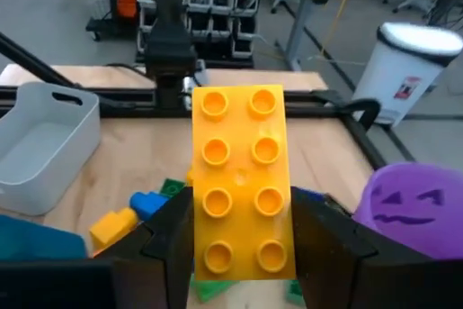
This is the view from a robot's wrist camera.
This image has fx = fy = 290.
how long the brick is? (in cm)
It measures roughly 7 centimeters.
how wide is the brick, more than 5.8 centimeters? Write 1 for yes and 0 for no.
0
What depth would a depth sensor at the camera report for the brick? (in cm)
10 centimeters.
